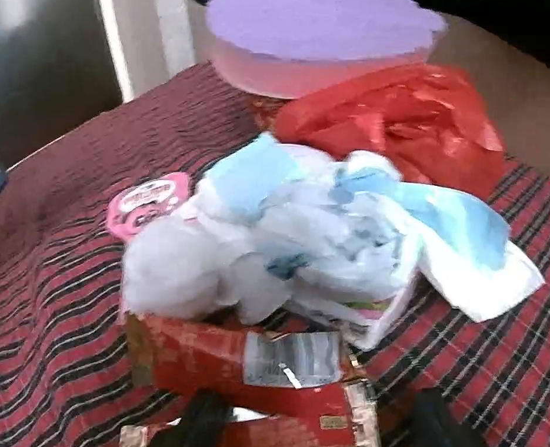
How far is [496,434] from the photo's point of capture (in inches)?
3.54

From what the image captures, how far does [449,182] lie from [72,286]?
18.1cm

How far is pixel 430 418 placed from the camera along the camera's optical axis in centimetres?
7.9

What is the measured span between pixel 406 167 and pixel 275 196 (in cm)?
4.7

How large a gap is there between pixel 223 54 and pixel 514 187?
0.617 feet

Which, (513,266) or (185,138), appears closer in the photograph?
(513,266)

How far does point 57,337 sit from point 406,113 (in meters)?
0.178

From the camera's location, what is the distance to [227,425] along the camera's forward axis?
0.308ft

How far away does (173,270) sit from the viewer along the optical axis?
0.403ft

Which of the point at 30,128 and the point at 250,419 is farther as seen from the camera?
the point at 30,128

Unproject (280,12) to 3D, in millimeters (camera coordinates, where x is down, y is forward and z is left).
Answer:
(-94, 140, 1)

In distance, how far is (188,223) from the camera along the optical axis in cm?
14.2

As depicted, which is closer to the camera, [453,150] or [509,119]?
[453,150]

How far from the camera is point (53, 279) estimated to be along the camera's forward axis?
0.171 meters

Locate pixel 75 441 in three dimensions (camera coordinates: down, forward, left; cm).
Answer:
(7.8, 10.6, 8.2)

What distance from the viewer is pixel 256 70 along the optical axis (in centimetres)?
14.5

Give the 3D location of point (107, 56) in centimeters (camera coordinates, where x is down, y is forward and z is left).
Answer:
(-99.1, 175.0, 95.8)

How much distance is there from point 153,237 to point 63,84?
6.917 ft

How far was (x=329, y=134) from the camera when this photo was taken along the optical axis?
0.438 ft

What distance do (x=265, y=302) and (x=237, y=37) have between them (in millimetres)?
108

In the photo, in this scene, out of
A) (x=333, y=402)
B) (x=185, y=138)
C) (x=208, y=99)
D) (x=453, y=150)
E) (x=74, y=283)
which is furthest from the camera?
(x=208, y=99)

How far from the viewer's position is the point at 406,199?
0.107 m

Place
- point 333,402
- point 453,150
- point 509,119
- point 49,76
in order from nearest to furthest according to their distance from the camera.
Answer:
point 333,402 → point 453,150 → point 509,119 → point 49,76
